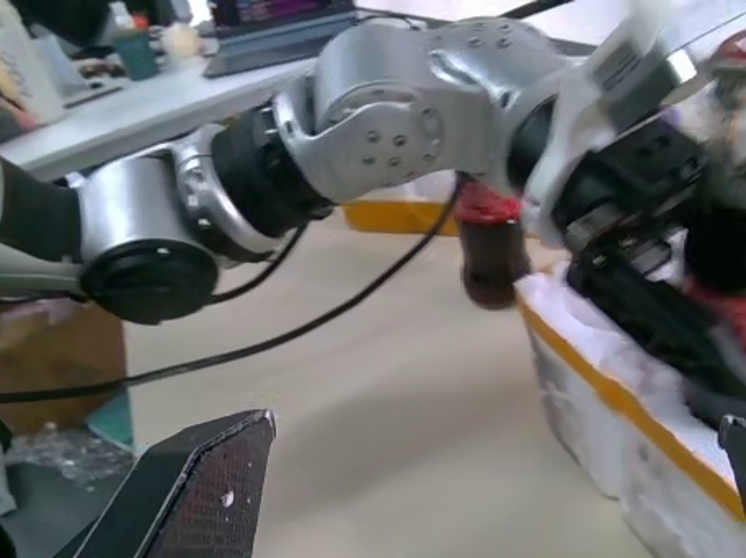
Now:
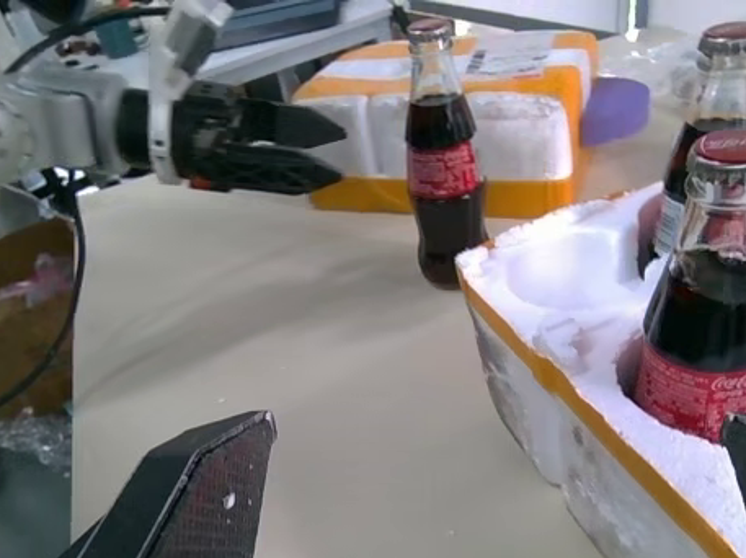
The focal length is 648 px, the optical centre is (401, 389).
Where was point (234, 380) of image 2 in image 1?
[287, 399]
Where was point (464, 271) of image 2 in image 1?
[524, 295]
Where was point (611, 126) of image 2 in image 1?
hidden
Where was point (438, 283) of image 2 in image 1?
[483, 303]
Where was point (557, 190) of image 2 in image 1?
hidden
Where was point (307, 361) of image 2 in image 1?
[358, 379]
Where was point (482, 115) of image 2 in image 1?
hidden
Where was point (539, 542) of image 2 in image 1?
[600, 553]
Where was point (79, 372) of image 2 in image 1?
[133, 391]
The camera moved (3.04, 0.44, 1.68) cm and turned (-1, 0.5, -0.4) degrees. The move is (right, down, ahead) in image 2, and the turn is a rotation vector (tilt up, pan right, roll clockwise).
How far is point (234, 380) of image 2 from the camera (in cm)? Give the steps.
In image 1: (287, 399)
Lens distortion: small
Corrected for the turn = (287, 399) rotated by (1, -0.5, 0.4) degrees = (281, 387)
Parallax in x = 281 - 234 = 47 px
Pixels from centre = 281 - 401 = -120 px
Depth = (focal length × move right - pixels from centre × move ahead) / parallax = (648 × 3.04 - (-120) × 1.68) / 47 = (1969.92 - (-201.6)) / 47 = 2171.52 / 47 = 46.2 cm
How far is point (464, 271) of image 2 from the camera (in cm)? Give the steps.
In image 1: (524, 295)
Lens distortion: small
Corrected for the turn = (524, 295) rotated by (1, -0.5, 0.4) degrees = (519, 284)
Parallax in x = 519 - 464 = 55 px
Pixels from centre = 519 - 401 = 118 px
Depth = (focal length × move right - pixels from centre × move ahead) / parallax = (648 × 3.04 - 118 × 1.68) / 55 = (1969.92 - 198.24) / 55 = 1771.68 / 55 = 32.2 cm
